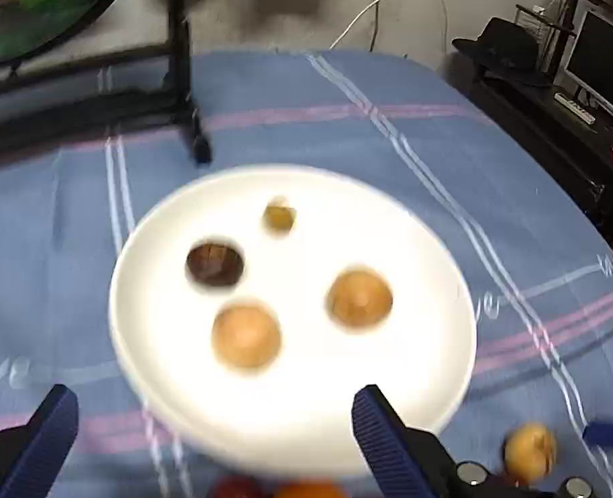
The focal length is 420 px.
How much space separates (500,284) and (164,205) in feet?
0.97

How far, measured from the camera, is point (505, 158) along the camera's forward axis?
1.614ft

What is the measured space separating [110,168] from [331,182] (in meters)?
0.22

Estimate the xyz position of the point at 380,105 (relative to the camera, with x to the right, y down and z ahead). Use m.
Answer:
(0.102, -0.184, 0.510)

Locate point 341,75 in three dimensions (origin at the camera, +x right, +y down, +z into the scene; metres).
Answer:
(0.058, -0.245, 0.554)

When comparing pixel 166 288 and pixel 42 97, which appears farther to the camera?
pixel 42 97

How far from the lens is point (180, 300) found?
0.28m

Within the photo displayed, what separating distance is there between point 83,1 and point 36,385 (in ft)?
1.09

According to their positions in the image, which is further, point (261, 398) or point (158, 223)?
point (158, 223)

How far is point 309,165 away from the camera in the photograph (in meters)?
0.41

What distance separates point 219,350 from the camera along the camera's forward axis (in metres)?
0.24

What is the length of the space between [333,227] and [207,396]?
0.18 meters

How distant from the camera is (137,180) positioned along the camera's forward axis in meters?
0.37

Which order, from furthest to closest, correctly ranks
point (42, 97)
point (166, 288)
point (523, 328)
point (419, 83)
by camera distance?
point (419, 83)
point (42, 97)
point (523, 328)
point (166, 288)

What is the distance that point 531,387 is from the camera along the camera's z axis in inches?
11.03

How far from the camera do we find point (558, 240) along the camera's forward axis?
1.315 ft

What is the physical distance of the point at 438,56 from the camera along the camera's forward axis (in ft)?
4.10
